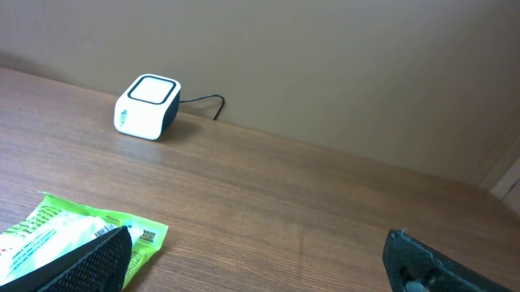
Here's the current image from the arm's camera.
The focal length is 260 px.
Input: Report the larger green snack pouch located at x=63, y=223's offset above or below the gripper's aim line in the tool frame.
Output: down: 0.102 m
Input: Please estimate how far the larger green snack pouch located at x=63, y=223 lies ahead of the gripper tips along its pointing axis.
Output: 0.124 m
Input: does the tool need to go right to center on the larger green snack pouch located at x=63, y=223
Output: no
